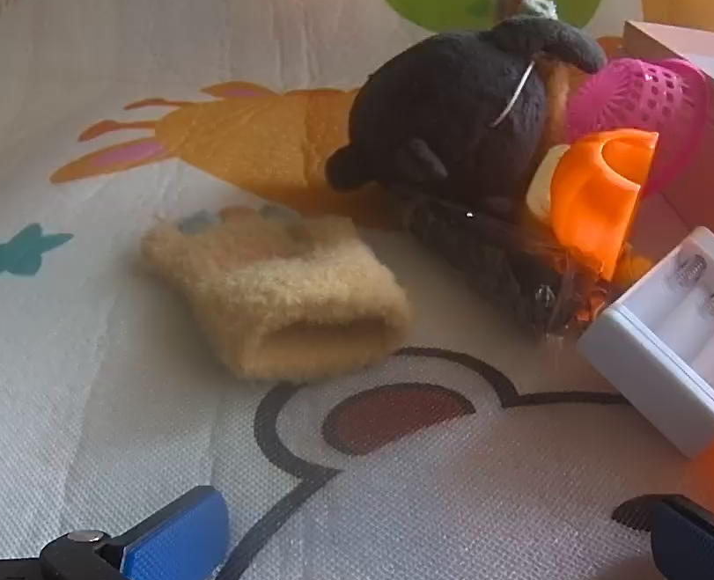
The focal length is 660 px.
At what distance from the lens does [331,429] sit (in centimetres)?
17.6

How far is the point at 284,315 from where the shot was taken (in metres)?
0.175

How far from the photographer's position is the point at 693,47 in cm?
33.0

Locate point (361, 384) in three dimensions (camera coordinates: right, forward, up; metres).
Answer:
(0.001, 0.191, -0.027)

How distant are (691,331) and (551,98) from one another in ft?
0.384

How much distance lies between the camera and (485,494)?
15.7cm

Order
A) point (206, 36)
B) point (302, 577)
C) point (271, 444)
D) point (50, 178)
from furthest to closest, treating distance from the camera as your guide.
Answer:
point (206, 36), point (50, 178), point (271, 444), point (302, 577)

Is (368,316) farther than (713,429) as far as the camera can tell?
Yes

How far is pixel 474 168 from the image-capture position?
22.5cm

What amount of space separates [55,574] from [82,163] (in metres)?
0.273

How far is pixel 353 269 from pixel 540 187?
0.250ft

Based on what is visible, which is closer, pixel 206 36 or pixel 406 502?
pixel 406 502

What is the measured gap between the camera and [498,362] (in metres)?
0.197

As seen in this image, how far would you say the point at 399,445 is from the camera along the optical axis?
171 mm

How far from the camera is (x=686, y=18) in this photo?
0.398 metres

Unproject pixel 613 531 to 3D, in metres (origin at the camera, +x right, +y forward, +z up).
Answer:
(0.062, 0.144, -0.059)

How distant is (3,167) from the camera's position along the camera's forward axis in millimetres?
360

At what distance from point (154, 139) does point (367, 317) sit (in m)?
0.201

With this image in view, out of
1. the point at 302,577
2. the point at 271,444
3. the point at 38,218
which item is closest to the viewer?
the point at 302,577

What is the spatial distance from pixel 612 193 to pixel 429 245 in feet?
0.252

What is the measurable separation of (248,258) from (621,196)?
11.5cm

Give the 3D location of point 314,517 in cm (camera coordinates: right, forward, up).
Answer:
(-1.1, 15.2, -5.4)

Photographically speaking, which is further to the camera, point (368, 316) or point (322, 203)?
point (322, 203)
